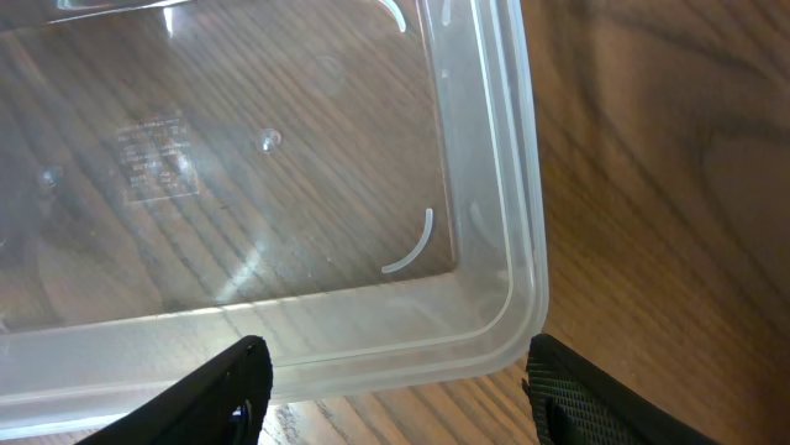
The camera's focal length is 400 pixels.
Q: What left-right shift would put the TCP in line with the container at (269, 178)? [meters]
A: 0.063 meters to the left, approximately.
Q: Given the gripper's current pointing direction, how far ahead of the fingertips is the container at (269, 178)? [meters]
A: 0.122 meters in the pointing direction.
